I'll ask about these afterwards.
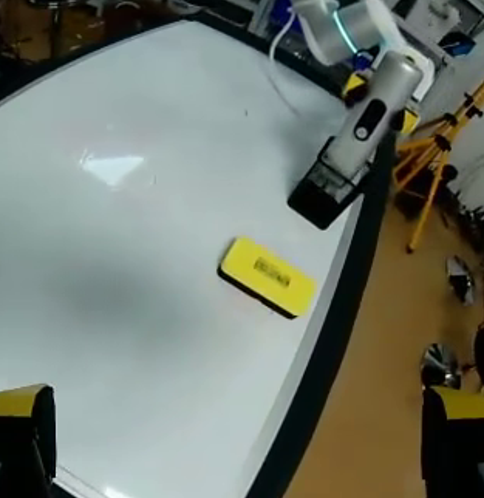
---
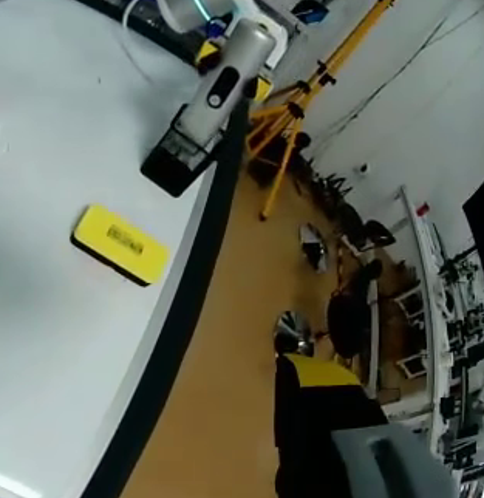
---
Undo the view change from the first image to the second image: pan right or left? Left.
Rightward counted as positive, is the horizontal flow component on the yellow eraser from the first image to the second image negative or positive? Negative.
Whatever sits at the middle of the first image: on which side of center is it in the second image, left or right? Left.
